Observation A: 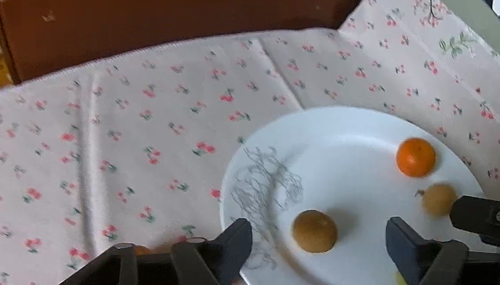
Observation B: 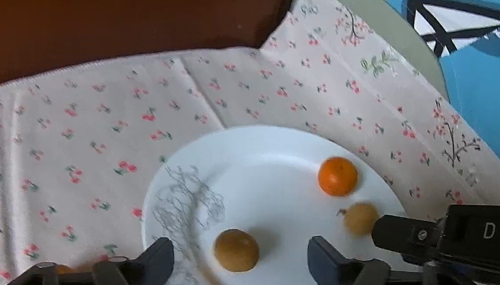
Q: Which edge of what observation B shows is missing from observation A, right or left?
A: right
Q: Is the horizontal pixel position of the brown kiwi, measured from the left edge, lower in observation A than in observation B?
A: no
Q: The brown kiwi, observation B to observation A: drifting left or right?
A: right
